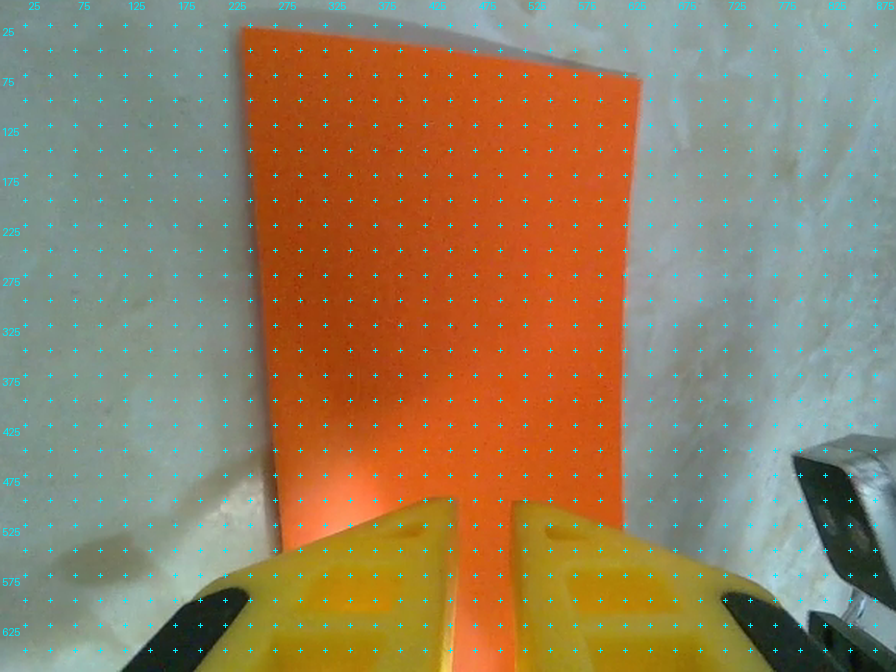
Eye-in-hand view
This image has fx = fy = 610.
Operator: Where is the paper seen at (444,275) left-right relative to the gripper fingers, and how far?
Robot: 0.008 m to the left, roughly.
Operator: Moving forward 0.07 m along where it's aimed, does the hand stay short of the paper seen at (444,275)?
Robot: no
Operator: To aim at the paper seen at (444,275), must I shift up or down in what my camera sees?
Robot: Move up in the image.
